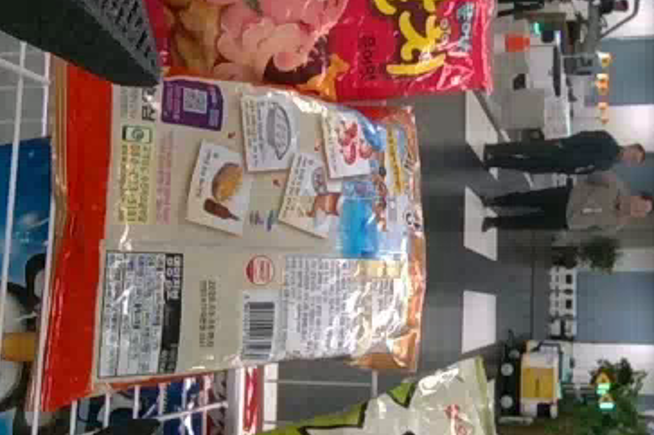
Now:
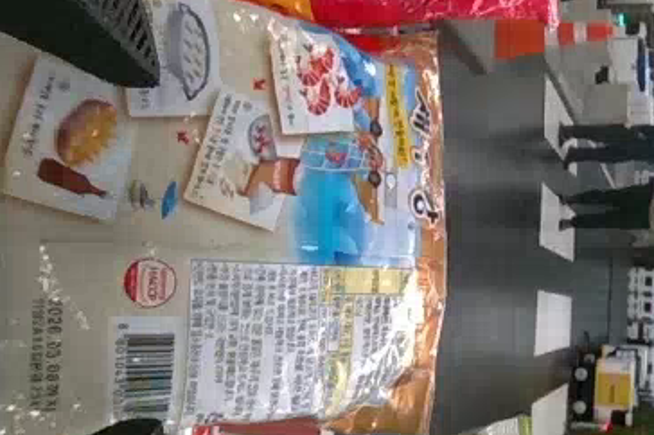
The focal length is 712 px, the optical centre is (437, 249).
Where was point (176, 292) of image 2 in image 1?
[275, 276]
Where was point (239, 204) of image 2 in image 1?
[308, 221]
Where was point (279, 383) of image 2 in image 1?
[331, 333]
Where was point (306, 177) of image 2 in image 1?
[344, 203]
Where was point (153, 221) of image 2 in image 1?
[262, 233]
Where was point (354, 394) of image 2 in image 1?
[372, 341]
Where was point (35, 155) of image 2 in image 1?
[202, 197]
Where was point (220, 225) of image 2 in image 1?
[297, 235]
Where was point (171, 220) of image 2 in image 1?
[272, 232]
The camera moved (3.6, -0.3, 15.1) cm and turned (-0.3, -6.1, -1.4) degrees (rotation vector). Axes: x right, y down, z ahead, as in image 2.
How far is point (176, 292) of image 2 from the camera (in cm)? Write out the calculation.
Match in image 1: (275, 276)
Lens distortion: small
Corrected for the turn = (275, 276) rotated by (0.3, 6.1, 1.4) degrees = (353, 269)
Disparity in x = 353 - 176 = 177 px
Pixels from centre = 353 - 437 = -84 px
Depth = (focal length × move right - pixels from centre × move ahead) / disparity = (712 × 3.6 - (-84) × 15.1) / 177 = (2563.2 - (-1268.4)) / 177 = 3831.6 / 177 = 21.6 cm
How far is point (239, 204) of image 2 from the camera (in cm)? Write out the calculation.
Match in image 1: (308, 221)
Lens distortion: small
Corrected for the turn = (308, 221) rotated by (0.3, 6.1, 1.4) degrees = (386, 215)
Disparity in x = 386 - 239 = 147 px
Pixels from centre = 386 - 437 = -51 px
Depth = (focal length × move right - pixels from centre × move ahead) / disparity = (712 × 3.6 - (-51) × 15.1) / 147 = (2563.2 - (-770.1)) / 147 = 3333.3 / 147 = 22.7 cm
